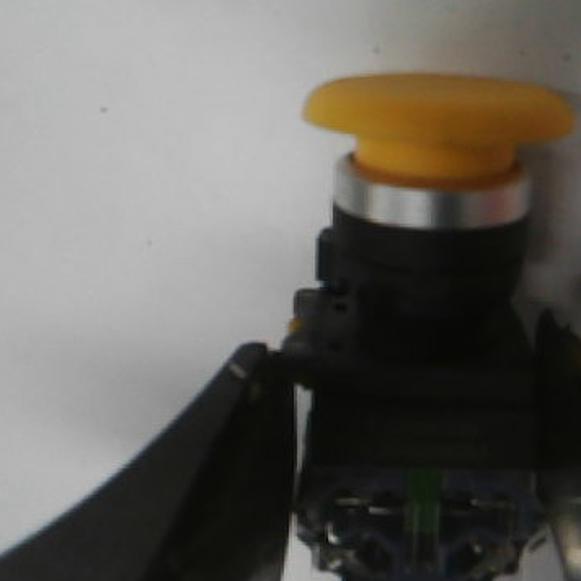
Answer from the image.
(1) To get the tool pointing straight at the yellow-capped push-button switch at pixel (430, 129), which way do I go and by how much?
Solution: 1 mm right, 41 mm up
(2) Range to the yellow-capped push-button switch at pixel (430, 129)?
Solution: 101 mm
